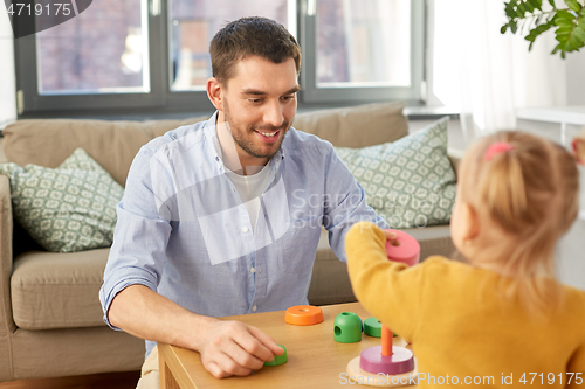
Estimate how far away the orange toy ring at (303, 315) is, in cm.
107.9
